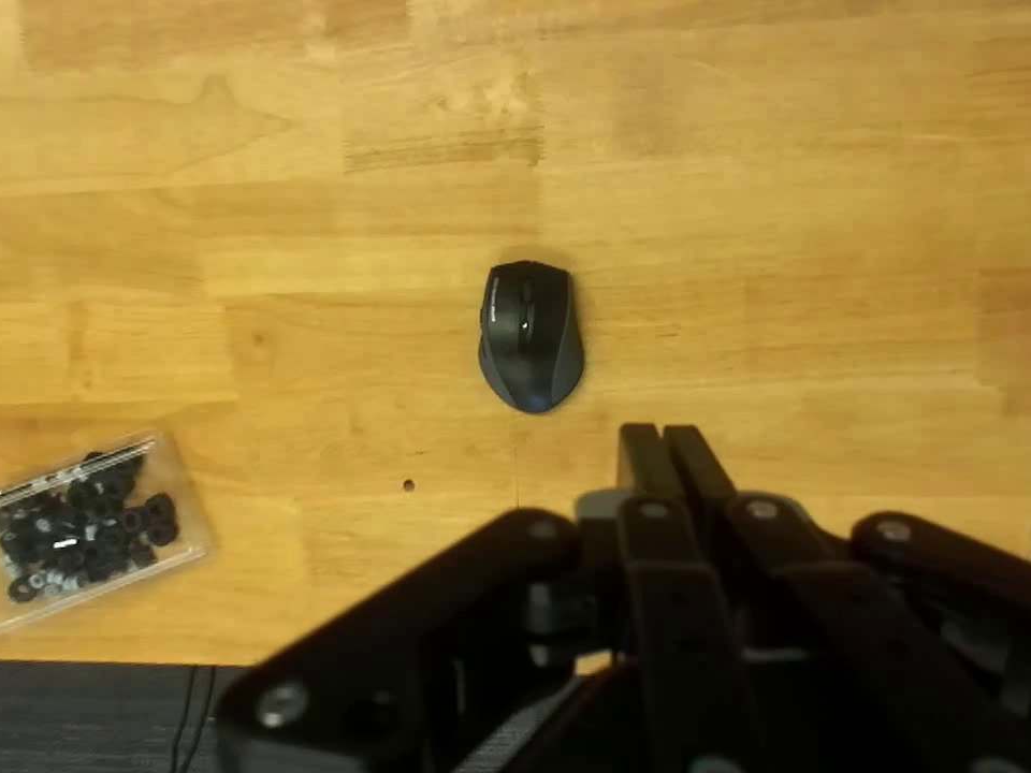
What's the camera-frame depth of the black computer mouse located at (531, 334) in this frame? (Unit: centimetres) Approximately 51.7 cm
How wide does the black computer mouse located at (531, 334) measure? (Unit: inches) Approximately 2.6 in
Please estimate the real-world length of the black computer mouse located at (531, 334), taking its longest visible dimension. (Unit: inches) Approximately 4.0 in
